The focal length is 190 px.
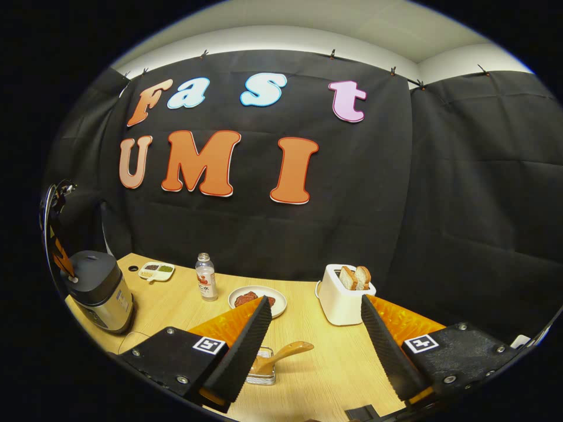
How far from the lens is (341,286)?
46.8 centimetres

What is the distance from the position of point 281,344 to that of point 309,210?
1.917 feet

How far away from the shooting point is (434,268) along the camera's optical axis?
1.802 ft

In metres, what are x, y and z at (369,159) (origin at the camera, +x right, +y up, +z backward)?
(0.384, 0.267, -0.753)

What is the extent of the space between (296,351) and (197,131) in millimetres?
963

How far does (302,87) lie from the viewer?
707 millimetres

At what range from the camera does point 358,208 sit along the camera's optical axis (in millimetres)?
783

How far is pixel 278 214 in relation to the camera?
789 mm

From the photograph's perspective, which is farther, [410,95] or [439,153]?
[410,95]

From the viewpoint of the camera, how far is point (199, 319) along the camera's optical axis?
462 mm

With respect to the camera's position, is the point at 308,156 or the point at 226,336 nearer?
the point at 226,336

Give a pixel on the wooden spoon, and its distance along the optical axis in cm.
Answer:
(281, 354), 34.4 cm

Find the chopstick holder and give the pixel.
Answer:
(261,381)

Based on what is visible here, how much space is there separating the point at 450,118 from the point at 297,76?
78.9 centimetres

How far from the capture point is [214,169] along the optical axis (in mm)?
750

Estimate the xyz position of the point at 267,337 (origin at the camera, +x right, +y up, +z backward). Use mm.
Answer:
(-58, -396, -417)

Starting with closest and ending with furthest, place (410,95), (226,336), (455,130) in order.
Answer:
(226,336) < (455,130) < (410,95)

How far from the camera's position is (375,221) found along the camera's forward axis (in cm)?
79.0

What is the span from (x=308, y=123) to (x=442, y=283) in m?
0.956
